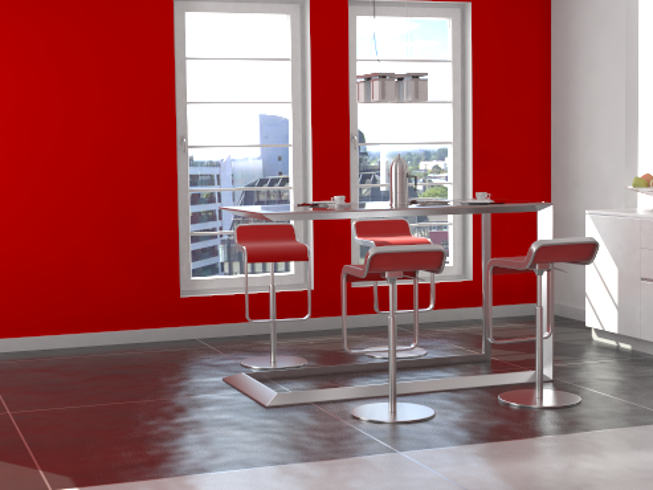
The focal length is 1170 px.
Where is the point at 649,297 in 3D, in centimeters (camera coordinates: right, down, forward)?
(200, 32, 737)

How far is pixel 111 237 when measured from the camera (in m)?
8.00

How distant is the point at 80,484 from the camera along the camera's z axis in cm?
466

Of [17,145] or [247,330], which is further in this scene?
[247,330]

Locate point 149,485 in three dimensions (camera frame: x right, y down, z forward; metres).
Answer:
(-0.70, 0.95, 4.64)

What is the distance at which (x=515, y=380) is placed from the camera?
6569 millimetres

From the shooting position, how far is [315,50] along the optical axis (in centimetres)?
844

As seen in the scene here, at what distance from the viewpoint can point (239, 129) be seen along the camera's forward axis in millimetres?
8405

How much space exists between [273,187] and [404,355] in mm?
1791

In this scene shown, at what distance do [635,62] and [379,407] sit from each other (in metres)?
3.67

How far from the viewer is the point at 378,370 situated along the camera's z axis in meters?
7.02

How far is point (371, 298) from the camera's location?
874 cm

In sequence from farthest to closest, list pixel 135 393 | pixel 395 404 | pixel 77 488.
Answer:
pixel 135 393
pixel 395 404
pixel 77 488

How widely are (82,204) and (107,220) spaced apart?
20 cm

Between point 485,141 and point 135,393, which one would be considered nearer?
point 135,393

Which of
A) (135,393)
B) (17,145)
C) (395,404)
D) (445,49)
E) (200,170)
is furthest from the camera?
(445,49)

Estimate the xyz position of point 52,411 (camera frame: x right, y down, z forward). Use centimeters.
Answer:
(-141, 85, 598)

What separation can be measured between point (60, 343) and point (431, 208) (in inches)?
118

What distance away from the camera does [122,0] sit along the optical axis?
791cm

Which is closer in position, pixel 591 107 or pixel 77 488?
pixel 77 488

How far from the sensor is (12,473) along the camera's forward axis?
4.82m

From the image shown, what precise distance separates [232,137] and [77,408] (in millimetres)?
2920

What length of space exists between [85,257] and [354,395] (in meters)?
2.58
